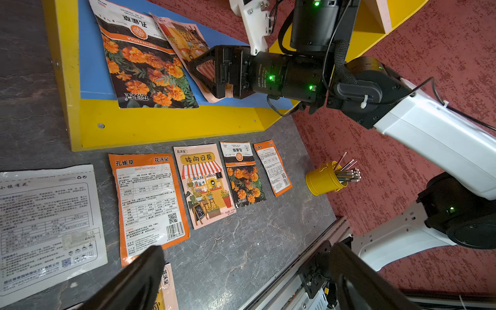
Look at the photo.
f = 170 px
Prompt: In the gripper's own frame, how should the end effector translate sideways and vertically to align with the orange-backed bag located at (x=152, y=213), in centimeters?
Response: Left: 16.7 cm / down: 14.2 cm

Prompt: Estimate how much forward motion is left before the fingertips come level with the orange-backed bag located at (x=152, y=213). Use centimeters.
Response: 17.0 cm

